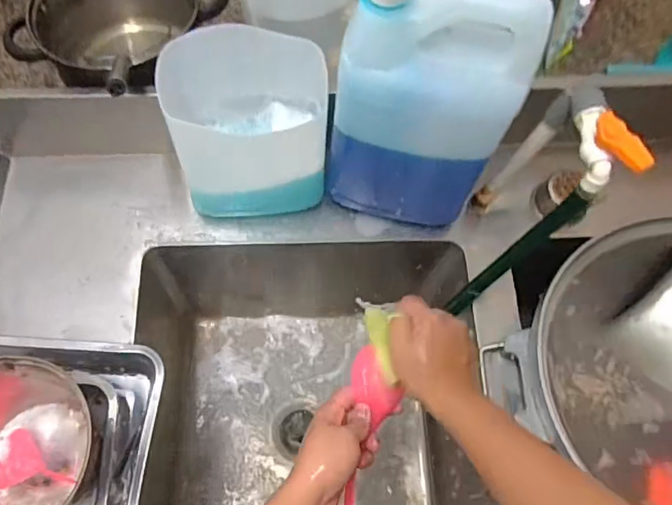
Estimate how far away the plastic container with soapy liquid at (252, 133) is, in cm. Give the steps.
Endpoints: (241, 24), (241, 218)
Real size ≈ 25.3 cm
Size in the image = 218 - 24 = 194 px
Focal length ≈ 510 px
Distance = focal length × real size / size in the image = 510 × 25.3 / 194 = 66.5 cm
